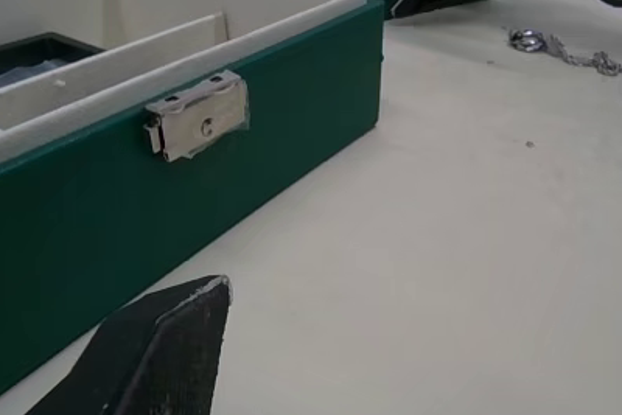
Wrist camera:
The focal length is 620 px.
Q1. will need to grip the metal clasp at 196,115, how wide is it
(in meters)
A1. 0.018

